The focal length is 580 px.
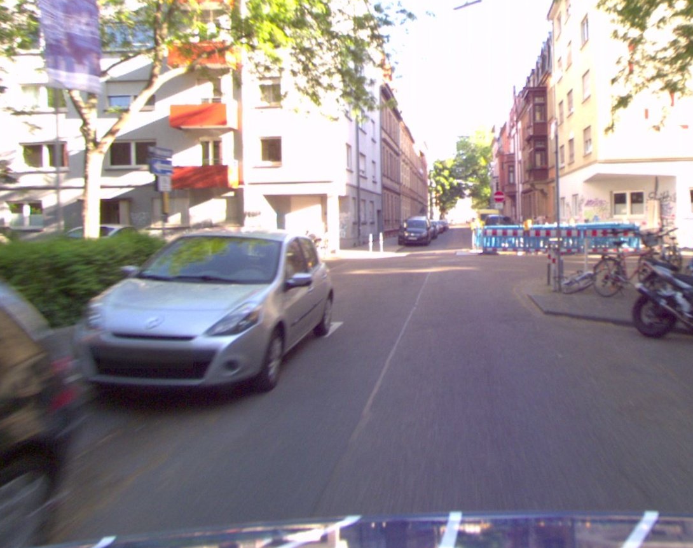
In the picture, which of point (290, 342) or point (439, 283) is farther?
point (439, 283)

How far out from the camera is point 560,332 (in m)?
7.96

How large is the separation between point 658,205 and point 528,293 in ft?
52.1

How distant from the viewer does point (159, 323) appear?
5.35 m

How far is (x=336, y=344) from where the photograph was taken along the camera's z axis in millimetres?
8360

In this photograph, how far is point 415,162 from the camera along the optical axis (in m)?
73.0

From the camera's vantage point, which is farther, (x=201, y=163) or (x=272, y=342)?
(x=201, y=163)

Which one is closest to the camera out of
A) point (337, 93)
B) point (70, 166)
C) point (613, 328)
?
point (613, 328)

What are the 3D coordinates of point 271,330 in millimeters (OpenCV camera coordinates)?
(-639, 518, 5803)

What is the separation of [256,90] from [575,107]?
1696 centimetres

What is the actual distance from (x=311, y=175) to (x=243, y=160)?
323 cm

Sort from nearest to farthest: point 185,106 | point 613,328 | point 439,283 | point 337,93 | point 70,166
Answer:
point 613,328 → point 439,283 → point 337,93 → point 185,106 → point 70,166

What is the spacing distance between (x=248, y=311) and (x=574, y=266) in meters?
14.2

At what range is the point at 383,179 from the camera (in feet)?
138

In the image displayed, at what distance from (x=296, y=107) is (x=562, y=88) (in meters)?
17.6

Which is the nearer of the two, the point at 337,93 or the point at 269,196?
the point at 337,93

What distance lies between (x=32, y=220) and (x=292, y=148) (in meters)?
12.8

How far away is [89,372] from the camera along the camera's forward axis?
16.7 ft

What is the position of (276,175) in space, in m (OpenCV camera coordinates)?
(-2.97, -4.61, 27.72)

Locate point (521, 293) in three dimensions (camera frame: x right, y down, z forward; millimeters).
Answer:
(3857, 434, 12163)

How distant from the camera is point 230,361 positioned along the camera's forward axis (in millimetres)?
5098

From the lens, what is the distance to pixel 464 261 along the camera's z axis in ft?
65.1

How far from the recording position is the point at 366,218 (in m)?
35.5
